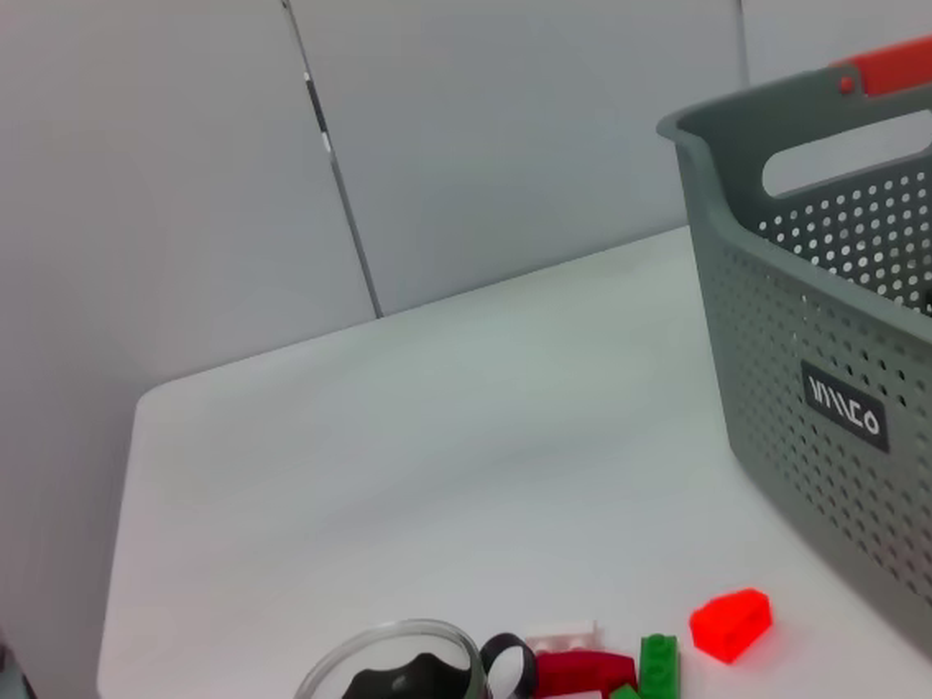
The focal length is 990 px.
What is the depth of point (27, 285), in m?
0.83
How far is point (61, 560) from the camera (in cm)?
92.6
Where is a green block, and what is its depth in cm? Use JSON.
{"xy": [659, 653], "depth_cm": 43.6}
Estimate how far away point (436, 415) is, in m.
0.71
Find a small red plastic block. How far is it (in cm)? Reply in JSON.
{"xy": [732, 620], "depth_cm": 44.0}
